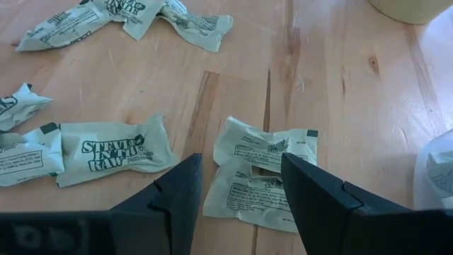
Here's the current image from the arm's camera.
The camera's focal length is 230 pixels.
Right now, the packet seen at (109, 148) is 2.8 inches from the gripper tips.
